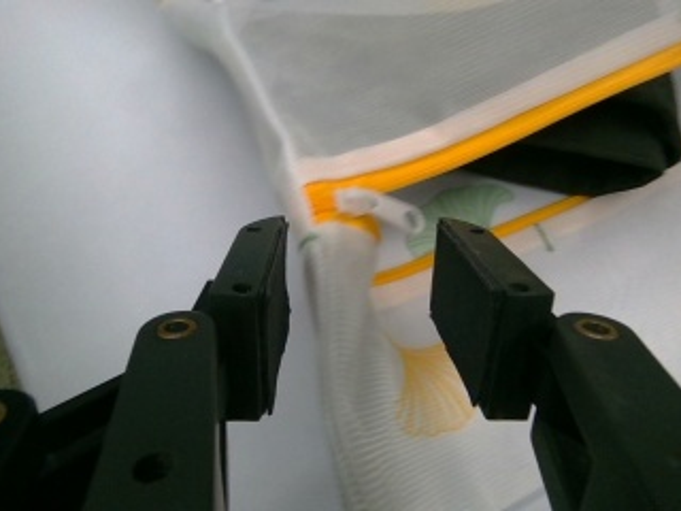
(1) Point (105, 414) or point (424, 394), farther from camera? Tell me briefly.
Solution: Comparing how far point (105, 414) and point (424, 394) are from the camera, the farther is point (424, 394).
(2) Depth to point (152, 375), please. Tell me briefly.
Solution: The estimated depth of point (152, 375) from the camera is 6.3 centimetres.
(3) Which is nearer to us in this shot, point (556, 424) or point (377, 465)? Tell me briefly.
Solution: Between point (556, 424) and point (377, 465), the lens is nearest to point (556, 424).
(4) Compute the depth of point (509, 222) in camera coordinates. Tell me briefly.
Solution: Looking through the camera, point (509, 222) is about 18.8 centimetres away.
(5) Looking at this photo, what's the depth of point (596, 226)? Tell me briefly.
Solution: Point (596, 226) appears at a camera distance of 18.3 centimetres.
